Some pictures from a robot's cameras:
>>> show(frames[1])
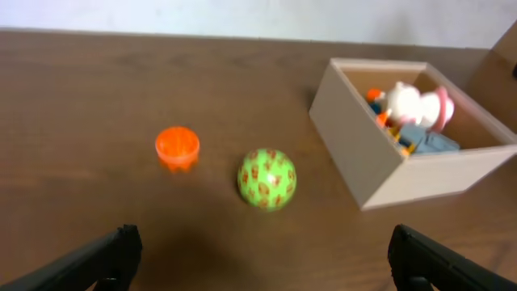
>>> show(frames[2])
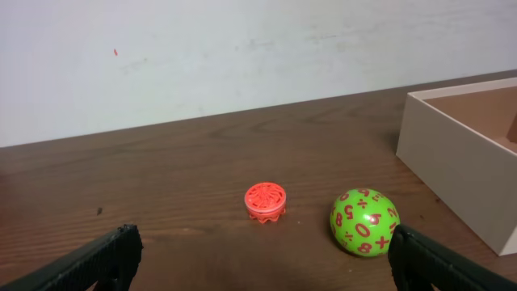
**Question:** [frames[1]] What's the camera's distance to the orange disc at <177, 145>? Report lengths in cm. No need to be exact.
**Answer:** I'd say 32 cm.

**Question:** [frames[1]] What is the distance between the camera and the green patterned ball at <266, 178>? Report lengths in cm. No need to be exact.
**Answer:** 26 cm from the camera.

